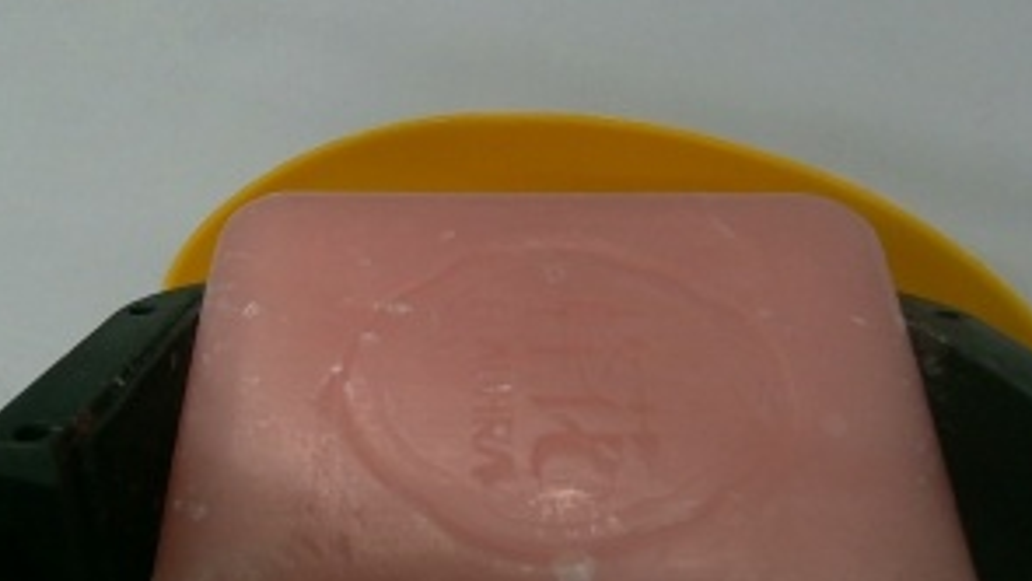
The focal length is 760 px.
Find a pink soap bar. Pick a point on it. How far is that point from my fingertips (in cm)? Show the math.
Where the fingertips would meet: pixel (527, 341), depth ≈ 11.2 cm
Pink soap bar: pixel (557, 463), depth ≈ 6.9 cm
Ahead = object depth - fingertip depth = 6.9 - 11.2 = -4.3 cm
Right of the fingertips ≈ -0.1 cm
Down from the fingertips ≈ 0.9 cm
Distance = √(ahead² + right² + down²) = √((-4.3)² + (-0.1)² + 0.9²) = 4.4 cm
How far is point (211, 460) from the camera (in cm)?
7.1
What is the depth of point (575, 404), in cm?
7.2
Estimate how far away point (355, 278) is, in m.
0.080
